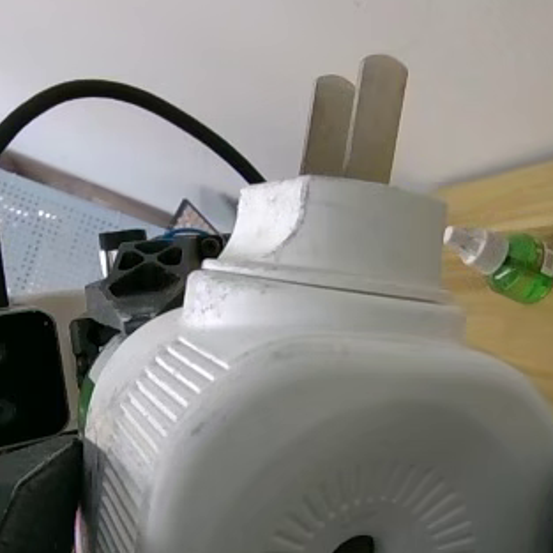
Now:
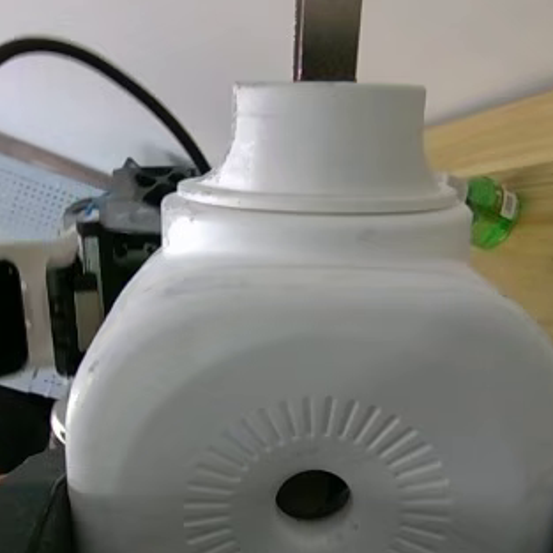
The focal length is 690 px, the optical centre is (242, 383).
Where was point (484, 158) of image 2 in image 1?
[528, 213]
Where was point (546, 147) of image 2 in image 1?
out of view
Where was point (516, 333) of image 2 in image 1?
moved
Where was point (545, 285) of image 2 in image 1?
out of view
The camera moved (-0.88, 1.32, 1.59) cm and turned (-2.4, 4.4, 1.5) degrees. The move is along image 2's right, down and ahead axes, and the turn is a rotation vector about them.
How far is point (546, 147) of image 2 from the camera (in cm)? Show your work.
In image 1: out of view, so can't triangulate
Depth: about 44.9 cm
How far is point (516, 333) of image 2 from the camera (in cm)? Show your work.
In image 1: it moved, so can't triangulate
Depth: about 7.2 cm
